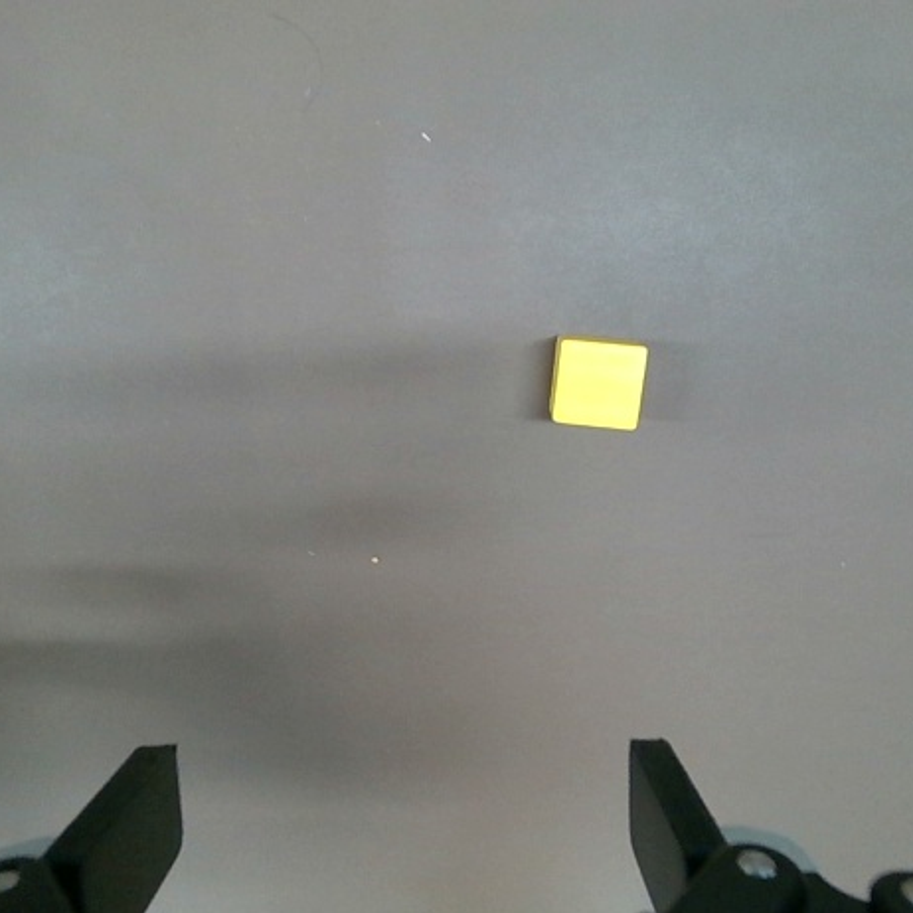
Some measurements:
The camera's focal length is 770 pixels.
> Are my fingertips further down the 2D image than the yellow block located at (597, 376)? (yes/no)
Yes.
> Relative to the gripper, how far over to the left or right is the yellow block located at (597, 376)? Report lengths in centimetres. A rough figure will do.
Right 10 cm.
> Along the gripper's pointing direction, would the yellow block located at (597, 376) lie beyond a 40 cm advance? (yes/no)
No.
